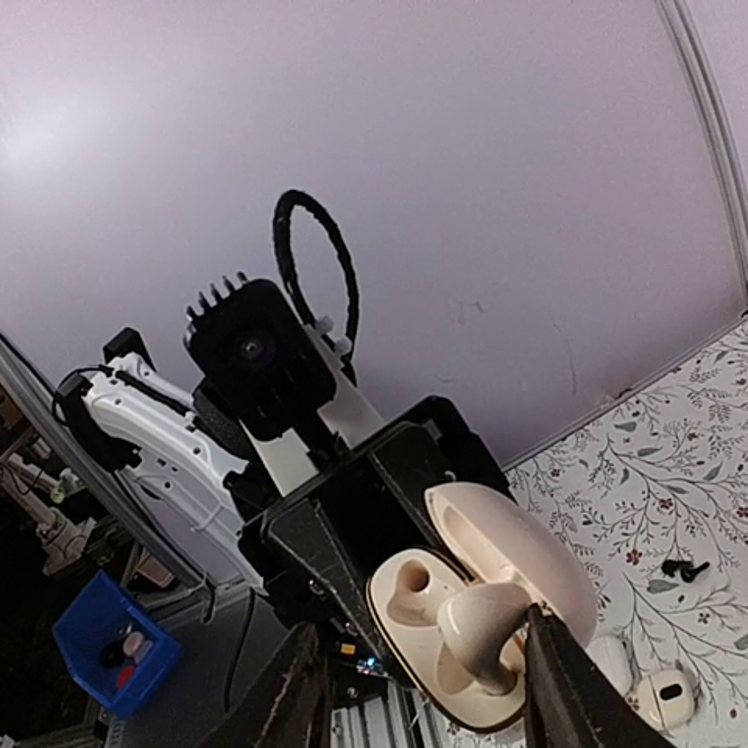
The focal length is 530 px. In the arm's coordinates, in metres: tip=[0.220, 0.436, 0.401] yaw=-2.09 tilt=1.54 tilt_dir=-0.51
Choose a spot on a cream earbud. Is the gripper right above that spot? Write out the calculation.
Cream earbud: pixel (482, 620)
Where the gripper would land: (448, 667)
Offset right in the picture ≈ 0.013 m
Offset up in the picture ≈ -0.002 m
Picture right, in the arm's axes = (cos(yaw), sin(yaw)) = (cos(-2.09), sin(-2.09)) = (-0.496, -0.868)
Picture up, in the arm's axes = (-sin(yaw), cos(yaw)) = (0.868, -0.496)
Move = offset right × picture right + offset up × picture up = 0.013 × (-0.496, -0.868) + (-0.002) × (0.868, -0.496) = (-0.008, -0.010) m
Target = tip + move = (0.220, 0.436) + (-0.008, -0.010) = (0.212, 0.426) m
Length of the move = √((-0.008)² + (-0.010)²) = 0.013 m
Lined up (within 0.02 m)? 0.013 < 0.02, so yes
